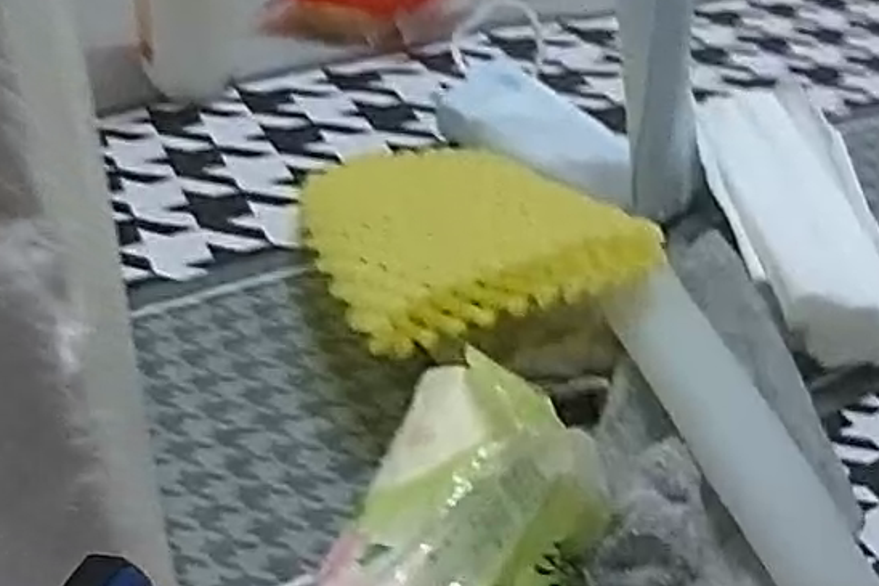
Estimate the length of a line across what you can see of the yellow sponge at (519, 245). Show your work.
Physical size ≈ 8.4 cm
Opposite edges: (312, 266), (660, 232)
Size in the image = √((660 - 312)² + (266 - 232)²) = 350 px
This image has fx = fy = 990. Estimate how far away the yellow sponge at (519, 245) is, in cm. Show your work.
Depth = focal length × physical size / size in the image = 990 × 8.4 / 350 = 23.8 cm
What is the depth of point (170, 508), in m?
0.205
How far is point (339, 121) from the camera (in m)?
0.348
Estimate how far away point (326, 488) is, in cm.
21.2
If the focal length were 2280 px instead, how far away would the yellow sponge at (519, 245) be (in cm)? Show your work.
Depth = focal length × physical size / size in the image = 2280 × 8.4 / 350 = 54.7 cm
